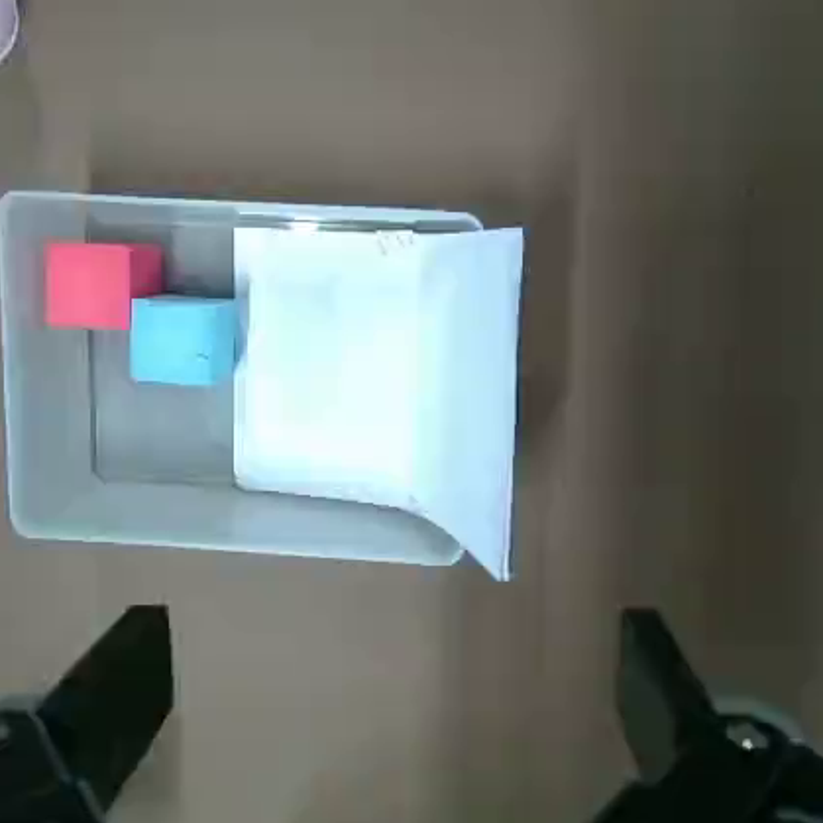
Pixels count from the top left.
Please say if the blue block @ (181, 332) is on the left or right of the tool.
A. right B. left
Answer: B
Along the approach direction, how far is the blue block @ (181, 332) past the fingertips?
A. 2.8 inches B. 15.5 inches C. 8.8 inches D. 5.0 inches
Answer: B
